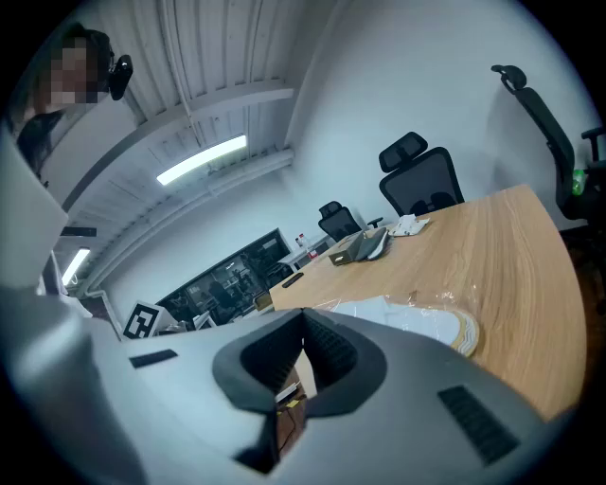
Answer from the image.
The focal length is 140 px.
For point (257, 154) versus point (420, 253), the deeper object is point (257, 154).
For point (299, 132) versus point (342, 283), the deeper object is point (299, 132).
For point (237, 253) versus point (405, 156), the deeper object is point (237, 253).
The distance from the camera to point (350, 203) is 2.07 meters.
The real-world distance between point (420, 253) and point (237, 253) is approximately 2.98 meters.
